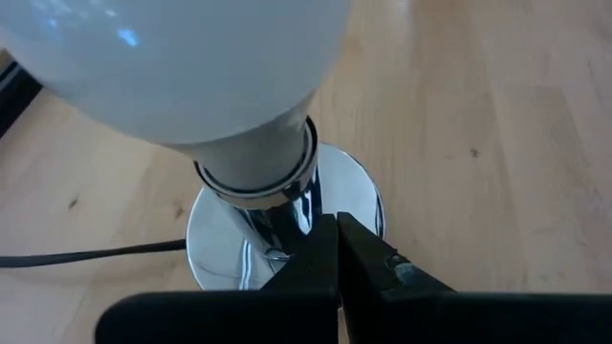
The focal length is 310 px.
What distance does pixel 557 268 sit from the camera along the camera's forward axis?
14.3 centimetres

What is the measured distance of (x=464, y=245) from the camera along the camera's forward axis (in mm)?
153

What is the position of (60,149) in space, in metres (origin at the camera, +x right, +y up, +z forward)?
(-0.172, 0.019, 0.213)

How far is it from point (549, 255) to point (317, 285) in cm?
14.3

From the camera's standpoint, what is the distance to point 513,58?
21.8cm

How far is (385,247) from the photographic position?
78 millimetres

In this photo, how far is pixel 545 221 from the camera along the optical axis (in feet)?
0.51

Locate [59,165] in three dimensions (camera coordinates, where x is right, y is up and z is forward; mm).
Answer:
(-166, 7, 205)

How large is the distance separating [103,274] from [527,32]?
32.5 cm

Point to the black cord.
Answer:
(87, 257)

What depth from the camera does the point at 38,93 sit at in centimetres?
24.6

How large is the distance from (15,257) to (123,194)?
0.204 ft

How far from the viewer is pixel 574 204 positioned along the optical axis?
0.16 meters

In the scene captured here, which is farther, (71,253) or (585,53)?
(585,53)

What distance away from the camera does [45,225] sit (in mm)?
181

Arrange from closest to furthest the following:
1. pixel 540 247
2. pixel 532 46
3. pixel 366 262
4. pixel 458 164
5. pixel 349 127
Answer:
pixel 366 262 → pixel 540 247 → pixel 458 164 → pixel 349 127 → pixel 532 46

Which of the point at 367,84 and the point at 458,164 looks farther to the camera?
the point at 367,84

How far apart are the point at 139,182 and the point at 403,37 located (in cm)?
21.7
